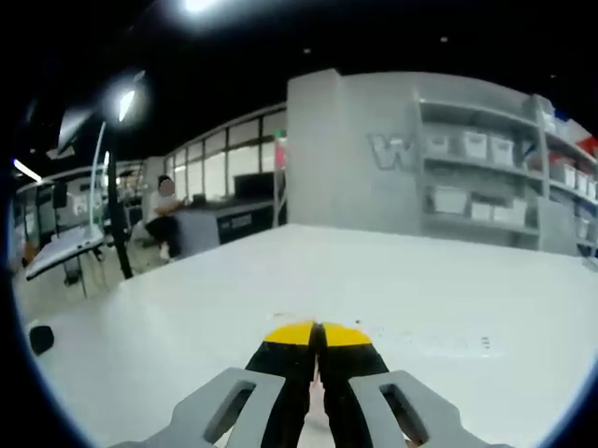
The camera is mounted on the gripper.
* **how much farther the seated person at column 165, row 218 is than the point at column 461, row 160:** 0.71 meters
* **farthest of the point at column 431, row 152 and the point at column 207, row 257:** The point at column 431, row 152
* **deeper object, the point at column 345, row 202 vs the point at column 348, row 277:** The point at column 345, row 202
* **the point at column 334, row 210 distance from lens:** 2.53 meters
* **est. distance the point at column 345, row 202 to the point at column 348, row 277:** 2.13 meters
* **depth at the point at column 449, row 214:** 1.71 meters
